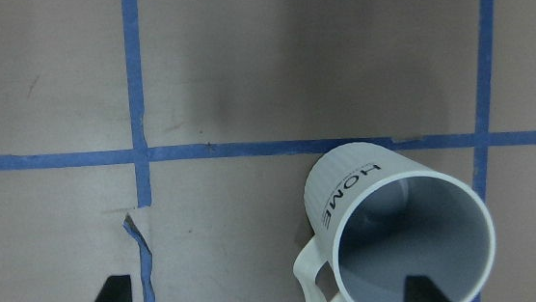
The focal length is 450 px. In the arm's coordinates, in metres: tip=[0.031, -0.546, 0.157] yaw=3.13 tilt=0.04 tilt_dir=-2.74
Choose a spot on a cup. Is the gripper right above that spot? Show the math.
Cup: pixel (391, 218)
Going straight down, the gripper lands at: (242, 186)
Error right in the image ≈ 0.105 m
Error up in the image ≈ -0.026 m
Image right, in the arm's axes = (cos(yaw), sin(yaw)) = (cos(3.13), sin(3.13)) = (-1.000, 0.012)
Image up, in the arm's axes = (-sin(yaw), cos(yaw)) = (-0.012, -1.000)
Move = error right × image right + error up × image up = 0.105 × (-1.000, 0.012) + (-0.026) × (-0.012, -1.000) = (-0.105, 0.027) m
New position = tip + move = (0.031, -0.546) + (-0.105, 0.027) = (-0.074, -0.519) m
Distance to move = √((-0.105)² + 0.027²) = 0.108 m
Lined up (within 0.02 m)? 0.108 ≥ 0.02, so no
